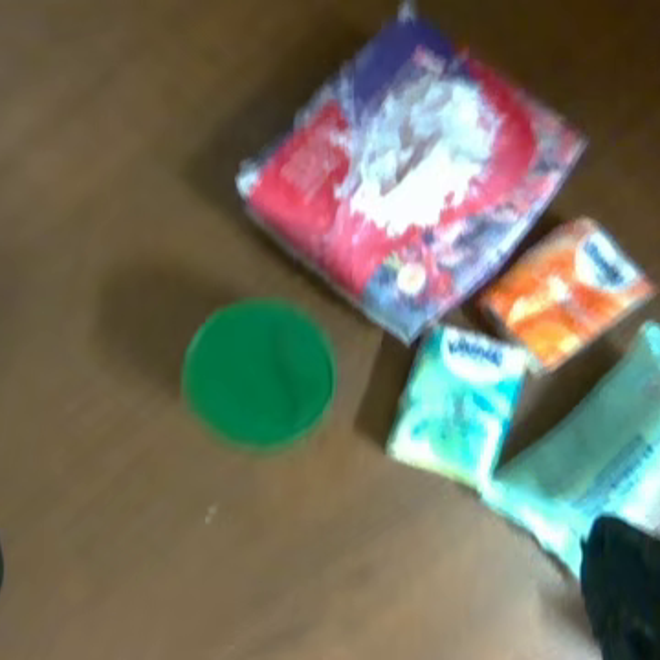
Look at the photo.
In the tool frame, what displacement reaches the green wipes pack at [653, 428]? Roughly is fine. right by 18 centimetres / down by 9 centimetres / forward by 17 centimetres
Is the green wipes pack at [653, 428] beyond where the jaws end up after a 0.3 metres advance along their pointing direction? no
